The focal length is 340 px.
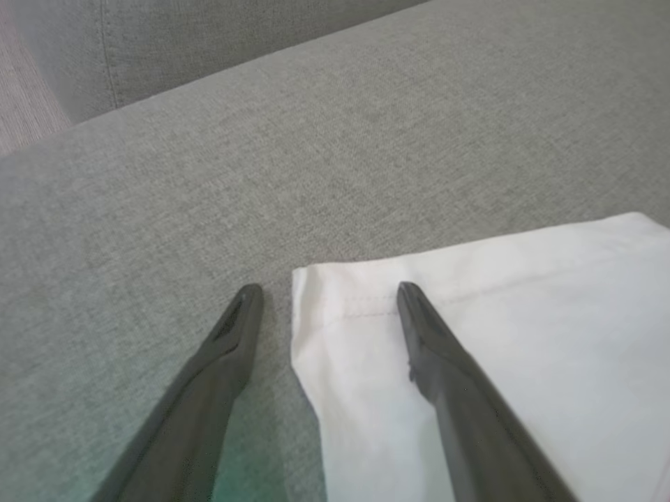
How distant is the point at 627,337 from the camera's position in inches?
4.24

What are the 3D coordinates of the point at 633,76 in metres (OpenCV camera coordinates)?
(0.158, -0.093, 0.179)

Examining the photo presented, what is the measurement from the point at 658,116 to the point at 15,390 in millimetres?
281

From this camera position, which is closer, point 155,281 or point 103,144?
point 155,281

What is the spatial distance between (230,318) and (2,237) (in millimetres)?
85

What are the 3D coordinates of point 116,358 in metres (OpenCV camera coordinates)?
(-0.061, 0.030, 0.092)

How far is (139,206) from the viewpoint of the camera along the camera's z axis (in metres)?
0.12

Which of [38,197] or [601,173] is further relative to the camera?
[601,173]

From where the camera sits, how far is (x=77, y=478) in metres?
0.08

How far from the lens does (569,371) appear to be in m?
0.10

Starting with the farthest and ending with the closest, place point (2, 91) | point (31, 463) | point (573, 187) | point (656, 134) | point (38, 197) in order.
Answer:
point (2, 91) > point (656, 134) > point (573, 187) > point (38, 197) > point (31, 463)

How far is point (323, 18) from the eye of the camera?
0.27 meters

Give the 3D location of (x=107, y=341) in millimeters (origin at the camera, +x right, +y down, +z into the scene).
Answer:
(-65, 26, 94)

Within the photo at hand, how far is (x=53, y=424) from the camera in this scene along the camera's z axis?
8.3 centimetres

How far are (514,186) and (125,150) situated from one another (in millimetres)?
149

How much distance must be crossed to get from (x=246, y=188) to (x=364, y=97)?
0.07 meters

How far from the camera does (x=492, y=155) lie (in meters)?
0.14

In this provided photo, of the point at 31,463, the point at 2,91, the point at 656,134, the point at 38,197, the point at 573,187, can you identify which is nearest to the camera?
the point at 31,463

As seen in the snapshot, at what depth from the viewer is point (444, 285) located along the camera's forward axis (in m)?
0.11

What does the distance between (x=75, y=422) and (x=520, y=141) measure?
0.19 m

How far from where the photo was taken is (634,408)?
3.83 inches

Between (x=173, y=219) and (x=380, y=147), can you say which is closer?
(x=173, y=219)

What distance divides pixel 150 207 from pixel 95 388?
59 mm
